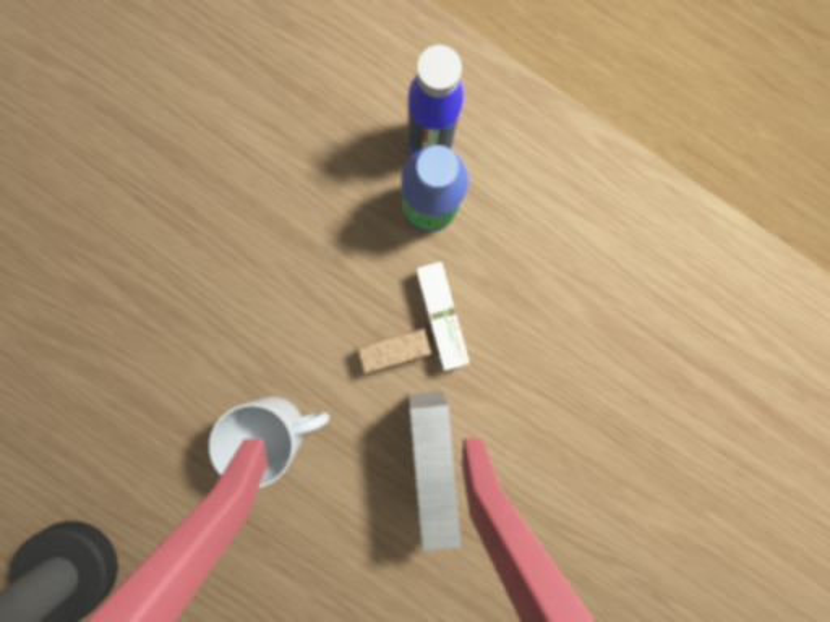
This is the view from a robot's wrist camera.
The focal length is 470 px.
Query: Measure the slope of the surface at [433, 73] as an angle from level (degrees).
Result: Approximately 1 deg.
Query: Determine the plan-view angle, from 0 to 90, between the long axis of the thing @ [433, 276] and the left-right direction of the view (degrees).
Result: Approximately 75 deg.
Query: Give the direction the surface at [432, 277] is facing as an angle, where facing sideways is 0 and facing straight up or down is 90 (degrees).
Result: Approximately 90 deg.
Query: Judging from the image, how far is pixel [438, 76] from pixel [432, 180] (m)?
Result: Approximately 0.069 meters.
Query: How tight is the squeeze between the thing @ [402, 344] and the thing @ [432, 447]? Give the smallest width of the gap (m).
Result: Approximately 0.033 meters.
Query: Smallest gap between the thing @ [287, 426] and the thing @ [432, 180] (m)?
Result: Approximately 0.192 meters.
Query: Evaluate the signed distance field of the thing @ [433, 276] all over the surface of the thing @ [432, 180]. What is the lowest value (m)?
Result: Approximately 0.033 meters.
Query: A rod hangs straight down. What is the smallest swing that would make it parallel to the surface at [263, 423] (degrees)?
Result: Approximately 90 deg.
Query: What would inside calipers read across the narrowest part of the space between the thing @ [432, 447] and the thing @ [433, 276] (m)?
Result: Approximately 0.023 meters.
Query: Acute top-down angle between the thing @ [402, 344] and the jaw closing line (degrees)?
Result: Approximately 16 deg.
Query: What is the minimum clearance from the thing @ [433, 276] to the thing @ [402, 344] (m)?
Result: Approximately 0.008 meters.
